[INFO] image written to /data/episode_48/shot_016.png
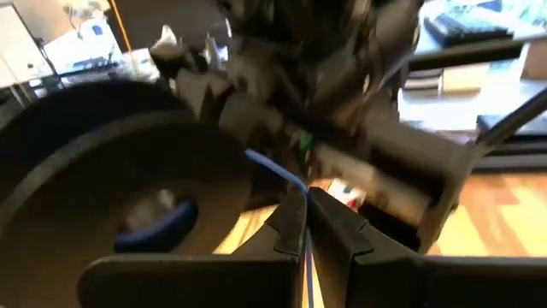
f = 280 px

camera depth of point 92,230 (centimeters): 9.1
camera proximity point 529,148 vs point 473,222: point 473,222
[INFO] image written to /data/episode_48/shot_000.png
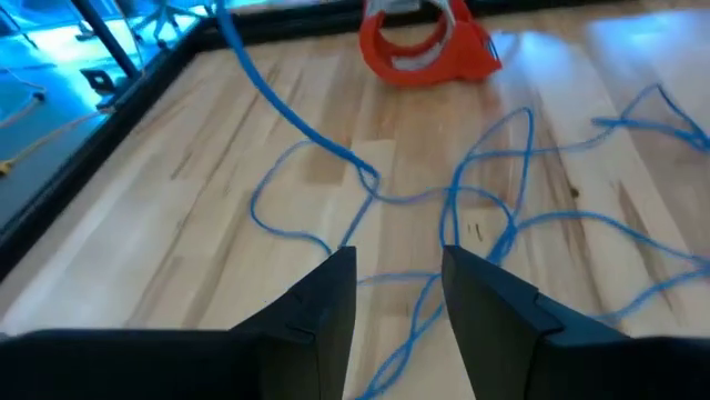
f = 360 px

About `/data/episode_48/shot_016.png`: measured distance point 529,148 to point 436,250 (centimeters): 28.9
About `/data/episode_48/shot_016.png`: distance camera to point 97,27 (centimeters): 299.6
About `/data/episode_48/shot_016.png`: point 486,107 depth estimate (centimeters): 219.1
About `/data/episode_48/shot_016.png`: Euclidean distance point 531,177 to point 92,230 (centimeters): 59.2
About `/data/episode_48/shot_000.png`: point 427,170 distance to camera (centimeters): 28.6
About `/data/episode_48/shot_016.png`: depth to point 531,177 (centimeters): 44.4
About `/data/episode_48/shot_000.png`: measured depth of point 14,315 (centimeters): 26.6
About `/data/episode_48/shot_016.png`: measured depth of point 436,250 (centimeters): 36.7
